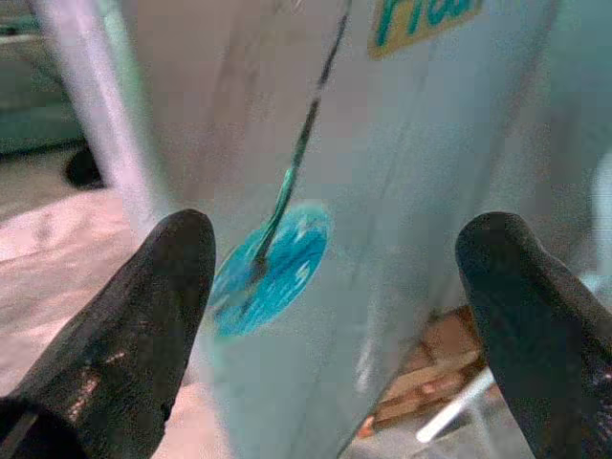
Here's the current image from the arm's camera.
Tell me: the point at (210, 228) or the point at (117, 323), which is nearer the camera?
Answer:
the point at (117, 323)
Camera distance of the point at (506, 300)?
Answer:
79 mm
From where the camera sits, does the point at (579, 338) lie nearer than the point at (491, 220)? (yes/no)
Answer:
yes
What's the distance from my viewpoint to the point at (112, 300)?
Answer:
66 mm
What depth does the camera see the point at (534, 394) at?
Answer:
71 mm
Can you estimate how far the point at (579, 338) is from the point at (506, 300)?
Answer:
19 mm
